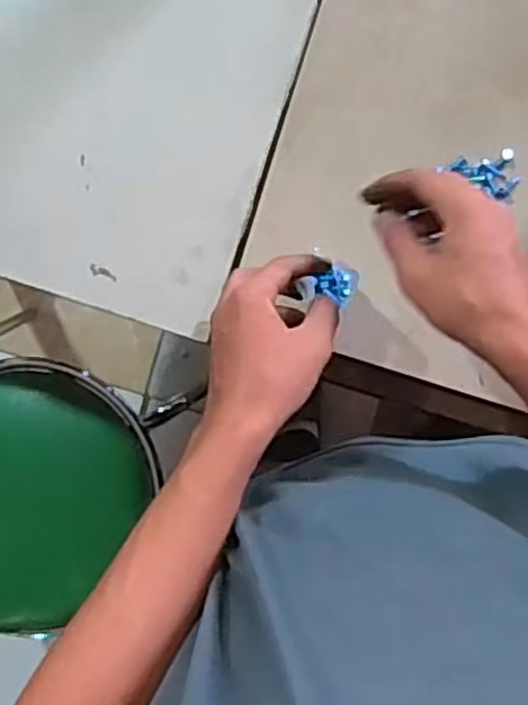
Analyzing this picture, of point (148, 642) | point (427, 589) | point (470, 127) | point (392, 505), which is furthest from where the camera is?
point (470, 127)

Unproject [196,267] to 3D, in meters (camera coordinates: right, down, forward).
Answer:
(-0.058, -0.073, 0.651)

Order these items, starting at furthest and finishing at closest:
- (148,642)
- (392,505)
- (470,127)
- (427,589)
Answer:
(470,127)
(392,505)
(148,642)
(427,589)

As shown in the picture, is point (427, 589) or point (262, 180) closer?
point (427, 589)

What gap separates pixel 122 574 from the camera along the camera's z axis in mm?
421

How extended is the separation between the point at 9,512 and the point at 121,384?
46.2 cm

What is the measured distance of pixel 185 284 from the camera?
0.654 metres

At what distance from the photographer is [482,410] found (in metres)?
0.633

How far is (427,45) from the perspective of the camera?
63.9 cm

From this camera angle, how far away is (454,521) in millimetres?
431

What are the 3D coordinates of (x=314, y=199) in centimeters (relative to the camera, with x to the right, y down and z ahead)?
(4.1, -12.7, 64.2)

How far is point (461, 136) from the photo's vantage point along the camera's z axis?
0.638m

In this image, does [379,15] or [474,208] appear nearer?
[474,208]

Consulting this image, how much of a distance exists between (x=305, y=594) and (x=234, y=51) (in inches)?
18.56

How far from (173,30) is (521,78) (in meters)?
0.293

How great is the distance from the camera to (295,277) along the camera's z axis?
550 mm

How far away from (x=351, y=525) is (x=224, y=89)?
1.295 feet

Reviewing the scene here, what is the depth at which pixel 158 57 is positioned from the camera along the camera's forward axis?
0.657 metres

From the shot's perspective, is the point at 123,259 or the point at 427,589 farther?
the point at 123,259

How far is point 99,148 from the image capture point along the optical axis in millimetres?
659

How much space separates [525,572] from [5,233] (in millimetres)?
488

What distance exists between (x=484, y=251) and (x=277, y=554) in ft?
0.719

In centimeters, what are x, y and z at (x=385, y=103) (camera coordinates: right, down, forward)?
(10.0, -20.7, 64.0)
